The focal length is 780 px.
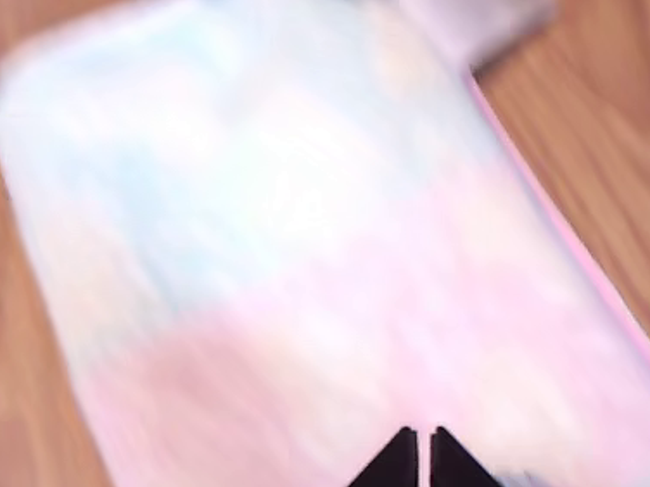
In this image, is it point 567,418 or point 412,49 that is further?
point 412,49

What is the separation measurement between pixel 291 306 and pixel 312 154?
41 millimetres

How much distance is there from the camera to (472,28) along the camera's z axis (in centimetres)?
21.2

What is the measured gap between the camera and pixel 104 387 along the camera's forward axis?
0.205 metres

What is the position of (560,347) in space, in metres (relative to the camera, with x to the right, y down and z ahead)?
(0.056, 0.025, 0.180)

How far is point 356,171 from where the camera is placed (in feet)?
0.669

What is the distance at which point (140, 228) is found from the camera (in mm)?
215

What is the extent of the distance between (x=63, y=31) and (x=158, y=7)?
0.102ft

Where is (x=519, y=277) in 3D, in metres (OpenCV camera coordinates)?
(0.047, 0.008, 0.187)

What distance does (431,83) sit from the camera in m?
0.208

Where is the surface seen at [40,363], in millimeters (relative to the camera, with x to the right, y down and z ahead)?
(-74, 32, 215)

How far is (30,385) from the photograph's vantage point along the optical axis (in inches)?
8.39

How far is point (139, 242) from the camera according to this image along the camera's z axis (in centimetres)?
21.3

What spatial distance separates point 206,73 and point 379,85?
0.164 feet

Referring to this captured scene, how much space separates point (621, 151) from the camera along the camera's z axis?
197mm

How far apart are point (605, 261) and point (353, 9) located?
98 mm

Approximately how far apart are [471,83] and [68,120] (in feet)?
0.374

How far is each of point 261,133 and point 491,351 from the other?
85 mm

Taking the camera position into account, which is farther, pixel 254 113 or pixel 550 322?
pixel 254 113

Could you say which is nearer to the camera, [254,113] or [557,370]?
[557,370]

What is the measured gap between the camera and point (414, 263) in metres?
0.193
